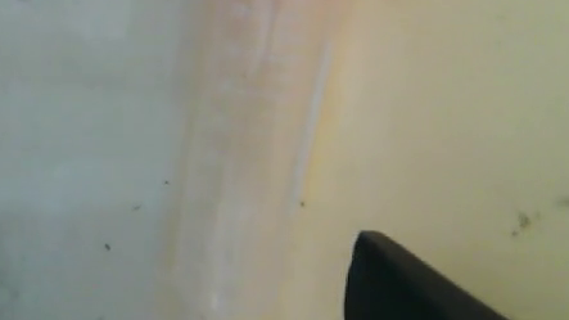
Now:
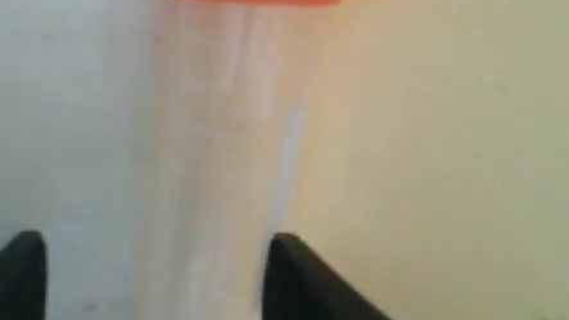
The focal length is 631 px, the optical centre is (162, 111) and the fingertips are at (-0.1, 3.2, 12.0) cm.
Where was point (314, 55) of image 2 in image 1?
out of view
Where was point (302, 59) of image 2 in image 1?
out of view
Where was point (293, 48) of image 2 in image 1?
out of view
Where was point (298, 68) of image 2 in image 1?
[329, 6]
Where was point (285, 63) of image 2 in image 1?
[318, 0]
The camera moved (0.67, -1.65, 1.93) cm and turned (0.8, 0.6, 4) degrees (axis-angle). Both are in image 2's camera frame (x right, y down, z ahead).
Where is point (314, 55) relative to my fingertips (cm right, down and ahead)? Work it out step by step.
Same point in image 1: out of view, so can't triangulate
Estimated depth ~ 13.2 cm
Right of the camera = (x - centre x) * depth / focal length = (314 - 162) * 13.2 / 631 = 3.2 cm
Down from the camera = (y - centre y) * depth / focal length = (55 - 111) * 13.2 / 631 = -1.2 cm
From the fingertips = (right, down, depth) - fingertips = (3.2, -1.2, 13.2) - (-0.1, 3.2, 12.0) = (3.3, -4.4, 1.2) cm
Is that point where the fingertips would close? no
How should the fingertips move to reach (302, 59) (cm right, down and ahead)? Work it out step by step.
Same point in image 1: out of view, so can't triangulate
Estimated depth ~ 13.3 cm
Right of the camera = (x - centre x) * depth / focal length = (302 - 162) * 13.3 / 631 = 3.0 cm
Down from the camera = (y - centre y) * depth / focal length = (59 - 111) * 13.3 / 631 = -1.1 cm
From the fingertips = (right, down, depth) - fingertips = (3.0, -1.1, 13.3) - (-0.1, 3.2, 12.0) = (3.1, -4.3, 1.3) cm
Is that point where the fingertips would close? no
